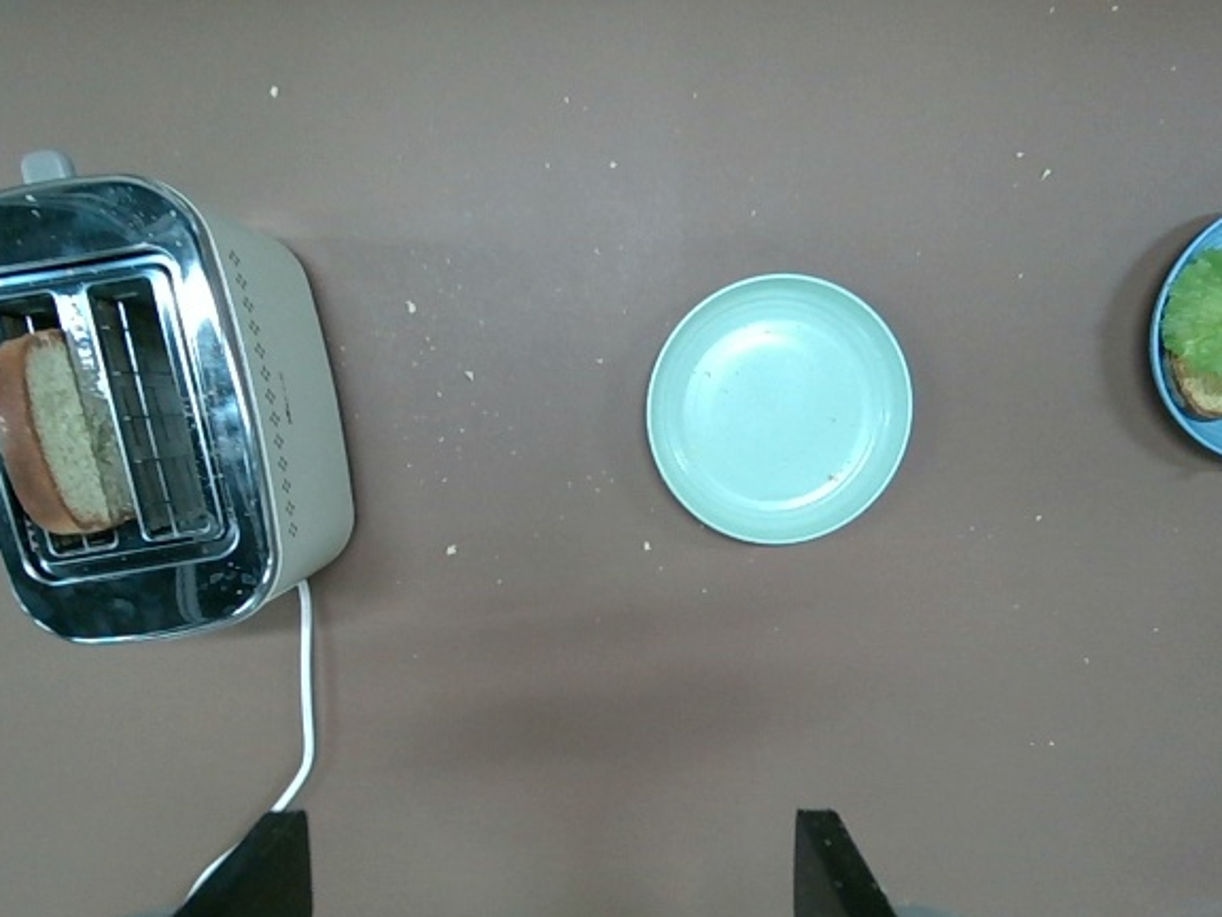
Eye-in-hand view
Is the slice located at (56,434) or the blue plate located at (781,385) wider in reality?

the blue plate

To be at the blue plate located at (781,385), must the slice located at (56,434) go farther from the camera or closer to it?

farther

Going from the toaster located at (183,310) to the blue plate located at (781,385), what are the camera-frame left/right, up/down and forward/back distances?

right: 35.3cm, down: 0.9cm, forward: 18.9cm

